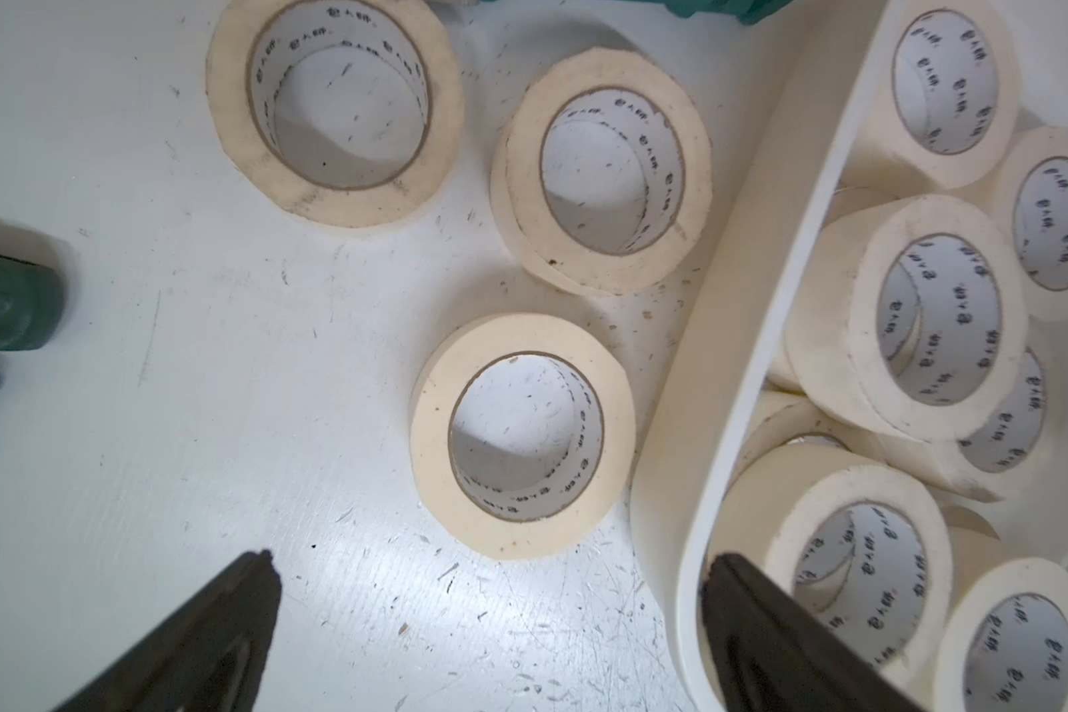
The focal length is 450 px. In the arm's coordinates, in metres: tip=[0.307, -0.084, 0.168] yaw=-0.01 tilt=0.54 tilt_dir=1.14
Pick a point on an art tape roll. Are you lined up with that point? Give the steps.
Art tape roll: at (524, 433)
Spot straight below the gripper: (432, 442)
Gap right in the image ≈ 0.056 m
Gap up in the image ≈ -0.006 m, ignoring height (the point only appears above the landing spot because of the viewpoint)
Image right, in the arm's axes = (cos(yaw), sin(yaw)) = (cos(-0.01), sin(-0.01)) = (1.000, -0.010)
Image up, in the arm's axes = (-sin(yaw), cos(yaw)) = (0.010, 1.000)
Move = gap right × image right + gap up × image up = 0.056 × (1.000, -0.010) + (-0.006) × (0.010, 1.000) = (0.056, -0.007) m
New position = tip + move = (0.307, -0.084) + (0.056, -0.007) = (0.363, -0.091) m
Length of the move = √(0.056² + (-0.007)²) = 0.056 m
Lined up (within 0.02 m)? 0.056 ≥ 0.02, so no
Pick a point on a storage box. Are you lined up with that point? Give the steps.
Storage box: at (754, 339)
Spot straight below the gripper: (432, 442)
Gap right in the image ≈ 0.126 m
Gap up in the image ≈ 0.045 m
Image right, in the arm's axes = (cos(yaw), sin(yaw)) = (cos(-0.01), sin(-0.01)) = (1.000, -0.010)
Image up, in the arm's axes = (-sin(yaw), cos(yaw)) = (0.010, 1.000)
Move = gap right × image right + gap up × image up = 0.126 × (1.000, -0.010) + 0.045 × (0.010, 1.000) = (0.126, 0.044) m
New position = tip + move = (0.307, -0.084) + (0.126, 0.044) = (0.433, -0.040) m
Length of the move = √(0.126² + 0.044²) = 0.133 m
Lined up (within 0.02 m)? 0.133 ≥ 0.02, so no
